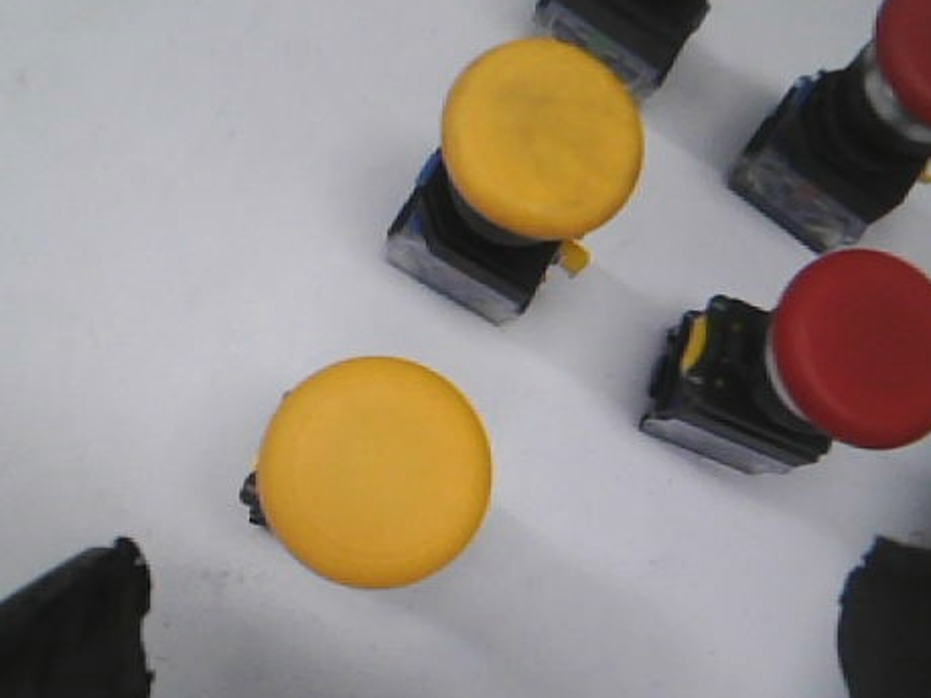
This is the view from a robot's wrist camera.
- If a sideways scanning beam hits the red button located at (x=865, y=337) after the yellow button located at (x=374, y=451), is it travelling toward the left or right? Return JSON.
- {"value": "right"}
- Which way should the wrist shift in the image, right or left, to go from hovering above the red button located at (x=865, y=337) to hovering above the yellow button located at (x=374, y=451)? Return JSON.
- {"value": "left"}
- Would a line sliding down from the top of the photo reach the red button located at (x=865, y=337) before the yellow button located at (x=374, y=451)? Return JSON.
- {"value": "yes"}
